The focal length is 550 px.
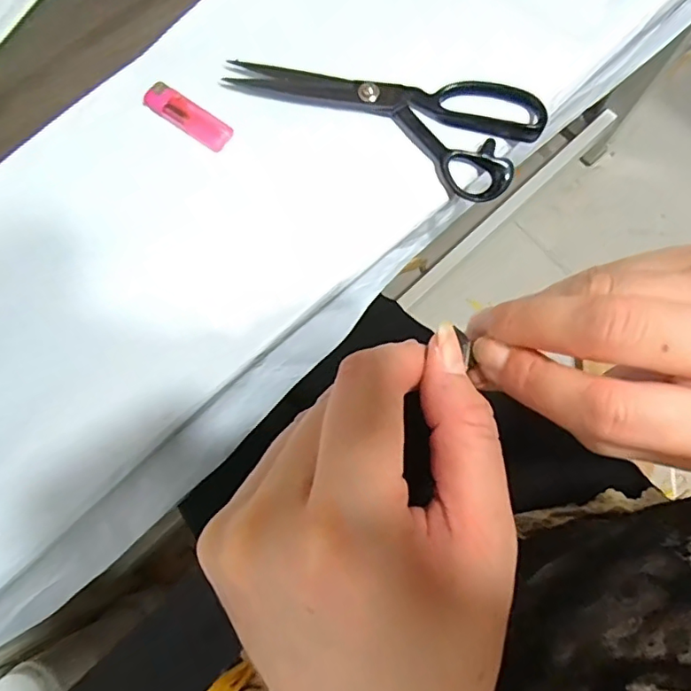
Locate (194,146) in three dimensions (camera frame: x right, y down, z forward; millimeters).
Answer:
(-120, -158, 433)

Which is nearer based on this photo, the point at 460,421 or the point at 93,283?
the point at 460,421

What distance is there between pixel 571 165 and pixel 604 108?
0.452ft

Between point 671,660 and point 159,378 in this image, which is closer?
point 671,660

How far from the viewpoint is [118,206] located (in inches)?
16.67

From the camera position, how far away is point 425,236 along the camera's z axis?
0.483 m

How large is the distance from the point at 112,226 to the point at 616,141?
1.112 meters

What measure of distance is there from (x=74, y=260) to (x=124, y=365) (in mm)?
93

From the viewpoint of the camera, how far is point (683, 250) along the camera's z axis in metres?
0.177

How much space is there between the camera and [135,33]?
1.508 feet

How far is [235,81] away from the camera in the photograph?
43.5 cm

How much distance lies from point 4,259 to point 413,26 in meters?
0.406

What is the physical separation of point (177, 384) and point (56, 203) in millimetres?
174

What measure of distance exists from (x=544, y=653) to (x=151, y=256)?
358 millimetres

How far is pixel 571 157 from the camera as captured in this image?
1.156 meters

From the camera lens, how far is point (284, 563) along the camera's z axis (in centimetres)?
11.7

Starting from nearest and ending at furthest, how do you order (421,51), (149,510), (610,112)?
(149,510), (421,51), (610,112)

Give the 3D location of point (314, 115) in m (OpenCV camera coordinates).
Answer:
(-0.025, -0.181, 0.430)

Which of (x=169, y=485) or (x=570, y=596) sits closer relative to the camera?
(x=570, y=596)

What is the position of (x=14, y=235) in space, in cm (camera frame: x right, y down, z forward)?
(-25.1, -8.4, 41.3)

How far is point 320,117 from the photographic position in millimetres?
429

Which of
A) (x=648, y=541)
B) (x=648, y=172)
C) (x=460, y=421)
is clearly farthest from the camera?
(x=648, y=172)

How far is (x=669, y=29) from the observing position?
509 mm
